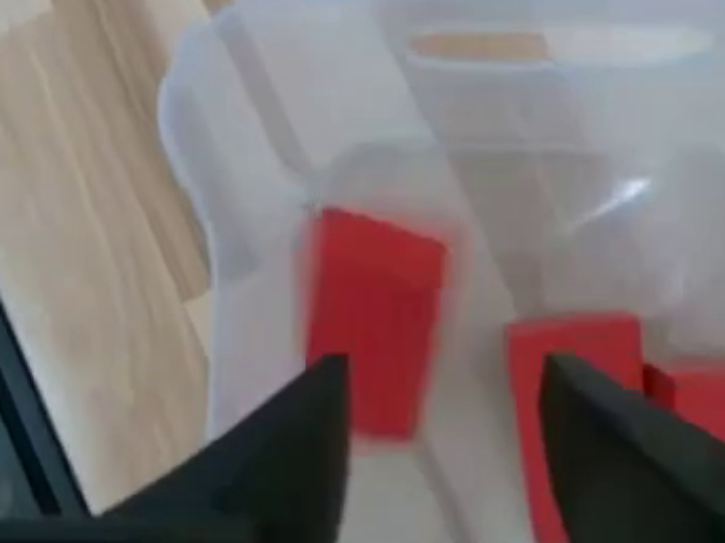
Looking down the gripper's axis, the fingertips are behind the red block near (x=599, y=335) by 4.0 cm.
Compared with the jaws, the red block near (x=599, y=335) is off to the right.
